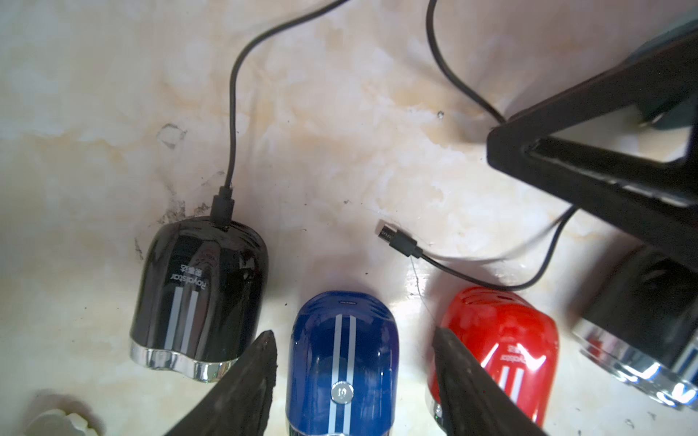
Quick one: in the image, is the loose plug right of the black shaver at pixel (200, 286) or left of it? Right.
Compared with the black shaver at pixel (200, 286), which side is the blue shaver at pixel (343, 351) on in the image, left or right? Right.
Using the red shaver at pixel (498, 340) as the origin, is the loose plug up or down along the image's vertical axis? Up.
